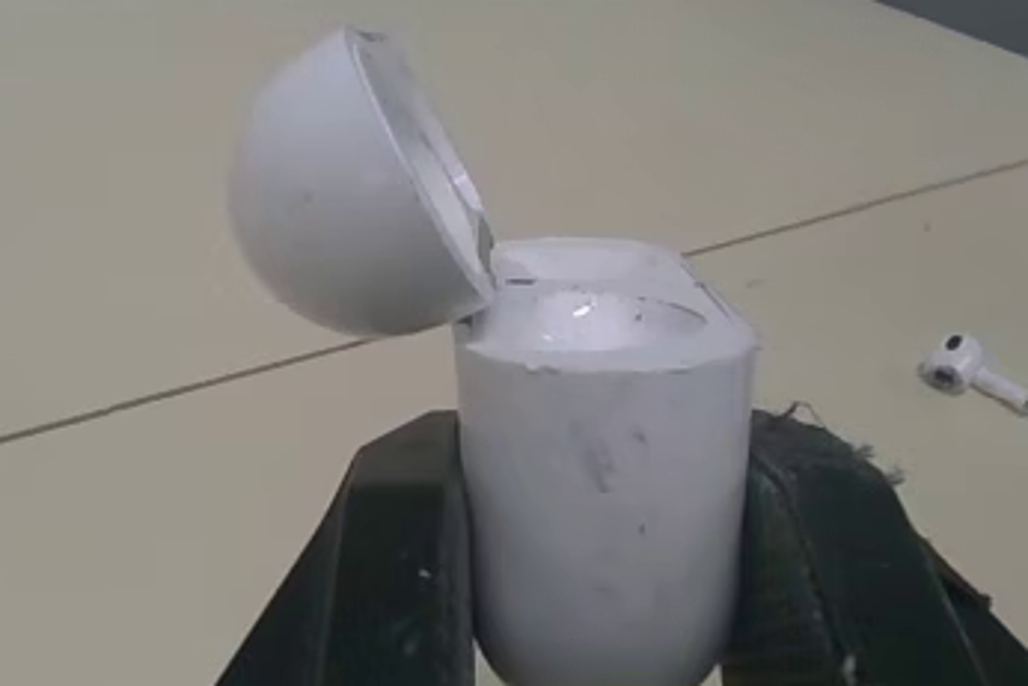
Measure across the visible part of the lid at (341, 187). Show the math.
Actual size ≈ 1.9 cm
Endpoints: (281, 73), (416, 331)
Size in the image = √((416 − 281)² + (331 − 73)²) = 291 px
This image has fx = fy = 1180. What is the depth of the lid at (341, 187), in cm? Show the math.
Distance = focal length × actual size / size in the image = 1180 × 1.9 / 291 = 7.7 cm
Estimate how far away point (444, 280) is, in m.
0.075
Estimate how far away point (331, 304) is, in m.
0.078
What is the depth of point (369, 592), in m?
0.068
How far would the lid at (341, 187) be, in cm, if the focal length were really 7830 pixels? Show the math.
Distance = focal length × actual size / size in the image = 7830 × 1.9 / 291 = 51.1 cm
